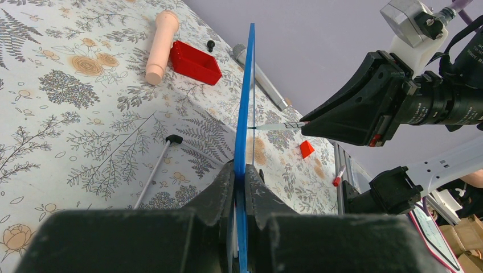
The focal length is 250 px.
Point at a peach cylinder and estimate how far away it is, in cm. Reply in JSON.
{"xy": [166, 18], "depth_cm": 50.0}
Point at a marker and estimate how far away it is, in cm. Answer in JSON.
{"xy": [286, 126], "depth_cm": 32.2}
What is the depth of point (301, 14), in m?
0.710
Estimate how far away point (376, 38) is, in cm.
69.0
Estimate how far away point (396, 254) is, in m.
0.030
